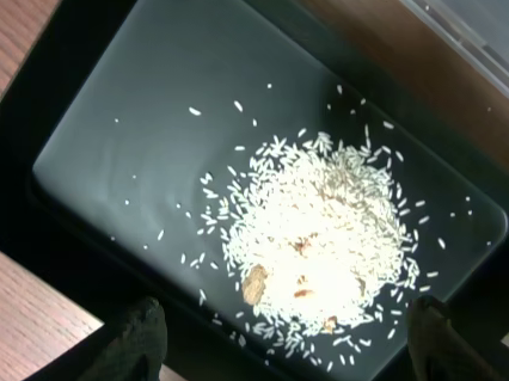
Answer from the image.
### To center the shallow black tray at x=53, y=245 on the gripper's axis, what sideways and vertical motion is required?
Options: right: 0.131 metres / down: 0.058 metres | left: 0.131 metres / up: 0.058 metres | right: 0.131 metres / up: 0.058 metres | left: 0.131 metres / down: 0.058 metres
left: 0.131 metres / down: 0.058 metres

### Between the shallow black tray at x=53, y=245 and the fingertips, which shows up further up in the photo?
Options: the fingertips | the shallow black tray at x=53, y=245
the shallow black tray at x=53, y=245

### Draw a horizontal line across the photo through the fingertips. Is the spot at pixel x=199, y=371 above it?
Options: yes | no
no

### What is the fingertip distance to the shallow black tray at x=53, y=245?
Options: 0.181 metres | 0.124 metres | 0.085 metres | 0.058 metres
0.181 metres

